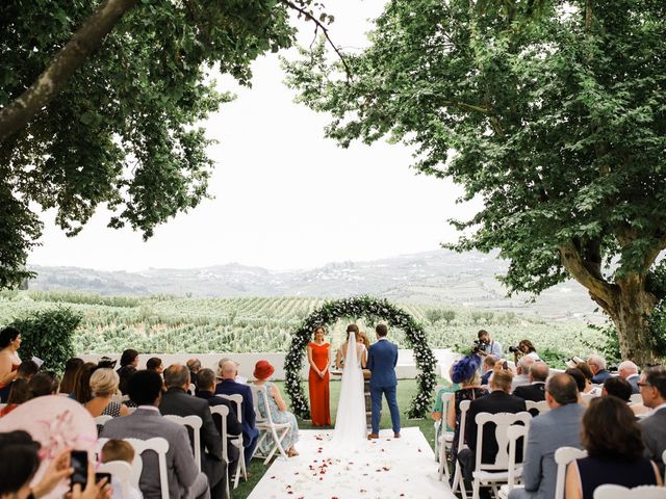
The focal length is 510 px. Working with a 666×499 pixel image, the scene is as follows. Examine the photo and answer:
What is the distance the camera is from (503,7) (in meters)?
6.29

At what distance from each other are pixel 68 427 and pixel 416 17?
15.2m

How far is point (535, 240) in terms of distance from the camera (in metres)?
12.3

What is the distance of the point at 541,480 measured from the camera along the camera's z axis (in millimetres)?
4066

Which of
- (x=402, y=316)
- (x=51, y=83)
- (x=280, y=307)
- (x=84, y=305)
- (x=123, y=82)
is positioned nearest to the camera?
(x=51, y=83)

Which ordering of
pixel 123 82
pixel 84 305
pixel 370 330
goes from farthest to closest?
1. pixel 84 305
2. pixel 370 330
3. pixel 123 82

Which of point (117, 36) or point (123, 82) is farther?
point (117, 36)

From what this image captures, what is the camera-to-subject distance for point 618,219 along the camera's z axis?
38.5ft

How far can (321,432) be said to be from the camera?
10.3 m

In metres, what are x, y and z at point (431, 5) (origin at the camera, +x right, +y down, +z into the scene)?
(2.87, -7.13, 14.76)

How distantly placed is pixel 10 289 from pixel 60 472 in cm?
1307

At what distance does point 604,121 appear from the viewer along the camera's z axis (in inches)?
452

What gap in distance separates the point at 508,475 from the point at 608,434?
250cm

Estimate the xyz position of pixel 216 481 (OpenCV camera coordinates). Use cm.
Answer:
(-127, 255, 553)

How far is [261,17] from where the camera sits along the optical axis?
21.1ft

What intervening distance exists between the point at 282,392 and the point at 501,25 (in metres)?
12.9

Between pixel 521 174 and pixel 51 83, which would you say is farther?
pixel 521 174

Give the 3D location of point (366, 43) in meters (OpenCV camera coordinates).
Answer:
(1.15, -7.05, 17.25)

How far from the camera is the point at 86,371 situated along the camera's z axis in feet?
18.5

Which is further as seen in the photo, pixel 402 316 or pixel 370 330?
pixel 370 330

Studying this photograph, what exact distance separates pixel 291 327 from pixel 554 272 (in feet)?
55.7

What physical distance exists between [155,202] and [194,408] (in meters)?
7.50

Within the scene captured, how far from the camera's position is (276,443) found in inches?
318
